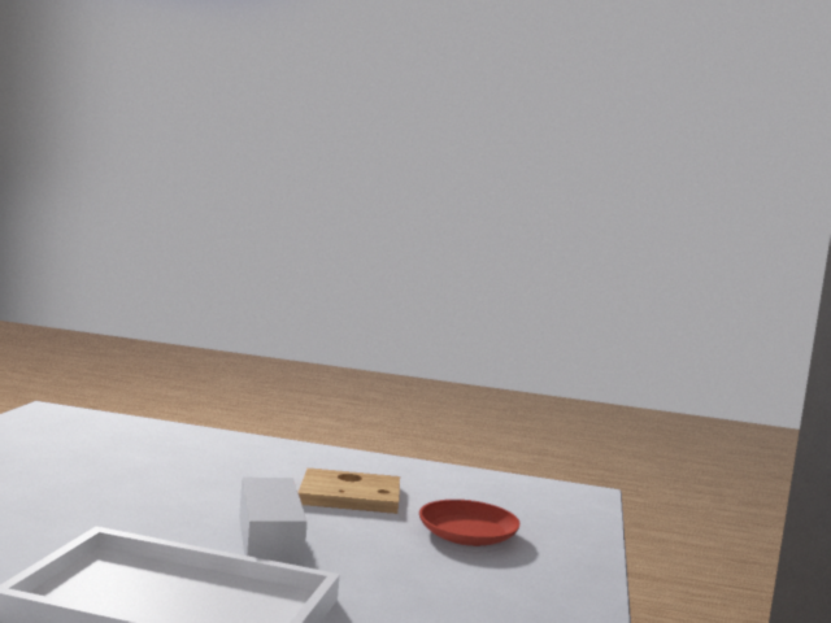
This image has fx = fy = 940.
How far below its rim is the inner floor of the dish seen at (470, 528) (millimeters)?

14

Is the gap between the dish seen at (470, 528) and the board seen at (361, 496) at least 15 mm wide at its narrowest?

yes

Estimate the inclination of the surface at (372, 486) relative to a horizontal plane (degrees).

1

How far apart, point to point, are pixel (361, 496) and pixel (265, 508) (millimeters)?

168

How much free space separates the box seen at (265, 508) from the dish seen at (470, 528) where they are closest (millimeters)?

130

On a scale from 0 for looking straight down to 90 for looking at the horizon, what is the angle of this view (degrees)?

82

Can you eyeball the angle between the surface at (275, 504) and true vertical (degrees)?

90

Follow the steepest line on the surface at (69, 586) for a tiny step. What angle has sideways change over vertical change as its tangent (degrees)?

90

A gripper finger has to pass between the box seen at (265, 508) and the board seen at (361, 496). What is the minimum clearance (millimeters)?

41

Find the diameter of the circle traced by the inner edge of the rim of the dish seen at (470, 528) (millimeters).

101

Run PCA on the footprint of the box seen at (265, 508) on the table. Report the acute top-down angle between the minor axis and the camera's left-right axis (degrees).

14

